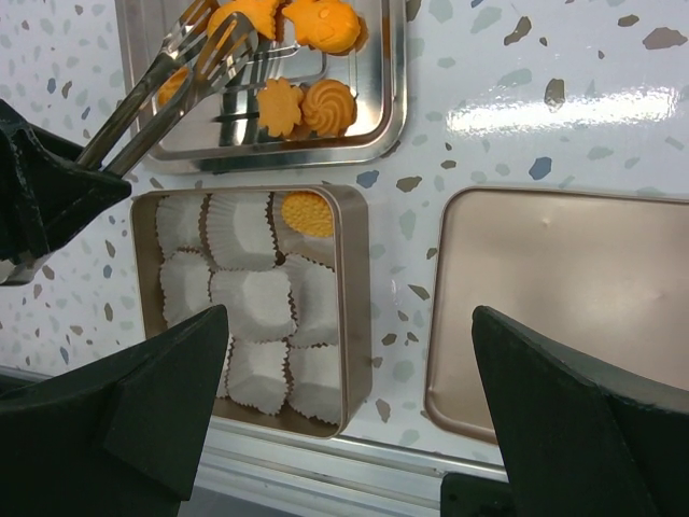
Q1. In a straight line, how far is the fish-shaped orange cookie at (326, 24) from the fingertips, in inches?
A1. 9.3 in

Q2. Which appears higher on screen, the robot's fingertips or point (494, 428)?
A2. the robot's fingertips

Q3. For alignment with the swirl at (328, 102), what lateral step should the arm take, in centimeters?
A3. 1.7 cm left

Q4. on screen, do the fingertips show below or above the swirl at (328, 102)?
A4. below

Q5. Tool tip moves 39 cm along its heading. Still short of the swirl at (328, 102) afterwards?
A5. no

